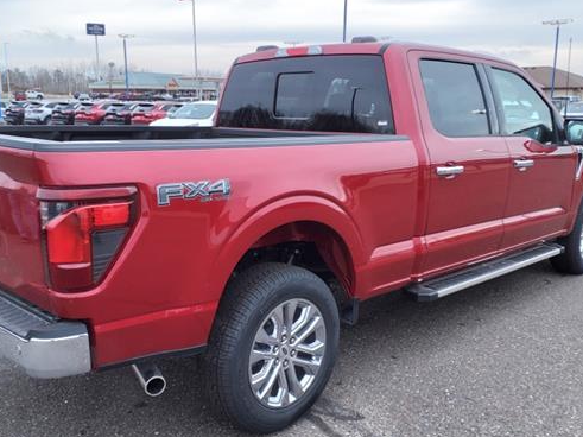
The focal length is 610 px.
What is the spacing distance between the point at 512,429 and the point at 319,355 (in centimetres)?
102

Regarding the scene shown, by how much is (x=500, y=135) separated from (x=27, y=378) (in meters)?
3.50

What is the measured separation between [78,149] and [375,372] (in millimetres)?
2356

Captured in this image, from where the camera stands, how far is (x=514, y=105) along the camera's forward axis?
4719 millimetres

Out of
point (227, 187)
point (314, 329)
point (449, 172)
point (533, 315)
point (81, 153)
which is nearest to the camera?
point (81, 153)

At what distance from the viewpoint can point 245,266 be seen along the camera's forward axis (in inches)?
127

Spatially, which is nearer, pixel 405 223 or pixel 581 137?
pixel 405 223

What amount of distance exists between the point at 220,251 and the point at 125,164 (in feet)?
1.89

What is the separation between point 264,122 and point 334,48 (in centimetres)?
78

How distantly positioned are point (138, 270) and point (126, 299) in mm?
125

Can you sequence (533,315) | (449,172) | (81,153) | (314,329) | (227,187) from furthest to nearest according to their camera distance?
(533,315) → (449,172) → (314,329) → (227,187) → (81,153)

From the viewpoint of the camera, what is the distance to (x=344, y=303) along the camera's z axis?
3.61m

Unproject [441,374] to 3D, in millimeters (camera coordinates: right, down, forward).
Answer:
(902, 944, 3729)

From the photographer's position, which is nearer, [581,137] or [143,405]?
[143,405]

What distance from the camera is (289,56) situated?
4.30 metres

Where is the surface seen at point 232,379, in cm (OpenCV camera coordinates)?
(-27, 72, 273)

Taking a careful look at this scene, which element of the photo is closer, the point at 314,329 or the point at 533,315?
the point at 314,329

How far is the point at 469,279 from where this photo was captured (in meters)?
4.10

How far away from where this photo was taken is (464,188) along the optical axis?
3984 millimetres

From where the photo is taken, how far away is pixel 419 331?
14.5 ft

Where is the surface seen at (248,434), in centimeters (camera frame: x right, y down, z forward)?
(-21, 105, 295)

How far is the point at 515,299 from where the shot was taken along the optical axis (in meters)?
5.18

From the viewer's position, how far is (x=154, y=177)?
7.68 feet
